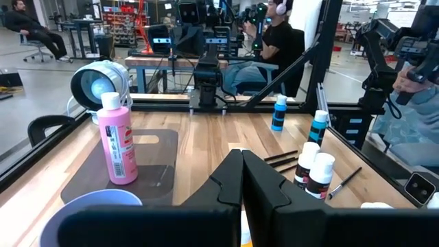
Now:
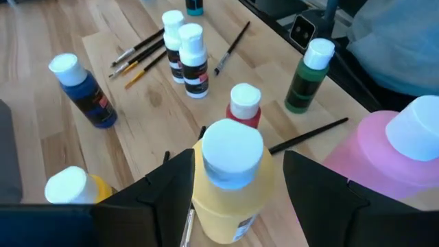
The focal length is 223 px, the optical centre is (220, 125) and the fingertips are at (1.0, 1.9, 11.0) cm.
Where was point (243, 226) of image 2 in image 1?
out of view
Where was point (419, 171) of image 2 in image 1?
out of view
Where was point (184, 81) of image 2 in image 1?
[307, 192]
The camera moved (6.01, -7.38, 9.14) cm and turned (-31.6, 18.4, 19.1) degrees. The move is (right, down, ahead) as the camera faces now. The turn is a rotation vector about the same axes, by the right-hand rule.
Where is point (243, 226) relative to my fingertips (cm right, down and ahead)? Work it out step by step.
In image 1: out of view, so can't triangulate
Estimated depth: about 14.7 cm
Right of the camera = (x - centre x) * depth / focal length = (243 - 220) * 14.7 / 223 = 1.5 cm
Down from the camera = (y - centre y) * depth / focal length = (226 - 125) * 14.7 / 223 = 6.7 cm
From the fingertips = (right, down, depth) - fingertips = (1.5, 6.7, 14.7) - (1.0, 1.9, 11.0) = (0.5, 4.8, 3.7) cm
Is that point where the fingertips would close? no
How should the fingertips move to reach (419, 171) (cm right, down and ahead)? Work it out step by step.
In image 1: out of view, so can't triangulate
Estimated depth: about 11.6 cm
Right of the camera = (x - centre x) * depth / focal length = (419 - 220) * 11.6 / 223 = 10.4 cm
Down from the camera = (y - centre y) * depth / focal length = (171 - 125) * 11.6 / 223 = 2.4 cm
From the fingertips = (right, down, depth) - fingertips = (10.4, 2.4, 11.6) - (1.0, 1.9, 11.0) = (9.4, 0.5, 0.6) cm
Is that point where the fingertips would close? no
